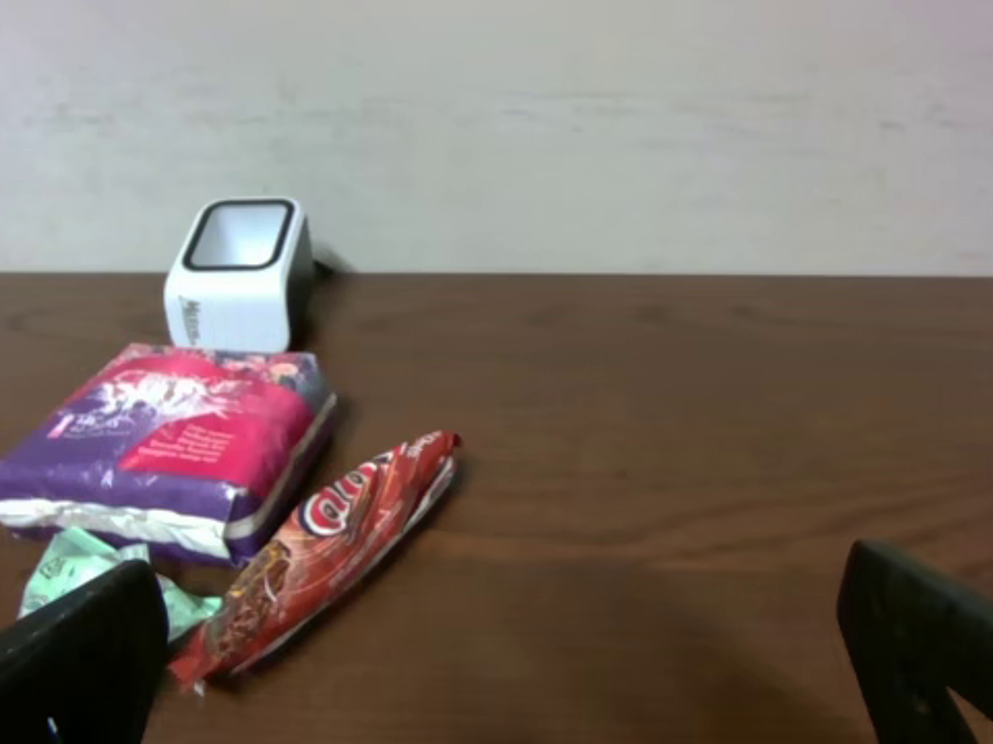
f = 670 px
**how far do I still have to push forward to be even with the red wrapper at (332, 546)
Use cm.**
15.8 cm.

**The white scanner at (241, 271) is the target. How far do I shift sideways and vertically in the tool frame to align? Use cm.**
Left: 17.6 cm and down: 6.1 cm.

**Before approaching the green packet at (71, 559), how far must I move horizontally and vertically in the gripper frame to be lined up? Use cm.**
Left: 17.7 cm and down: 11.8 cm.

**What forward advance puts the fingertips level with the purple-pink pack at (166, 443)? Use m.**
0.192 m.

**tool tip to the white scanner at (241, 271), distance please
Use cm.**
42.5 cm.

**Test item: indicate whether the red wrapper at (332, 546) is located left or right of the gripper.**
Left.

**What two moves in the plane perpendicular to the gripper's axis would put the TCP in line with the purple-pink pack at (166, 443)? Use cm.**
Left: 14.9 cm and down: 8.7 cm.

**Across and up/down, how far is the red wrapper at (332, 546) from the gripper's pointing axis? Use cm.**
Left: 6.8 cm and down: 11.8 cm.

